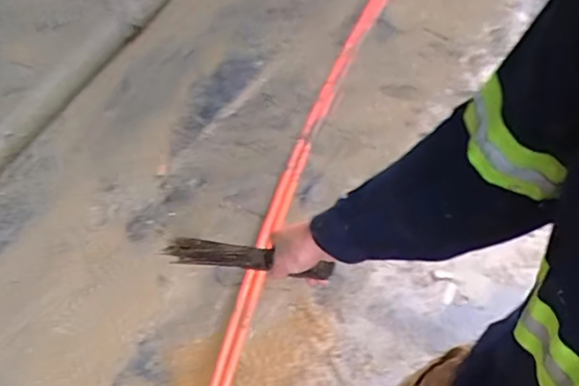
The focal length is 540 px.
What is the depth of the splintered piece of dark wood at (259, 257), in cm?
78.7
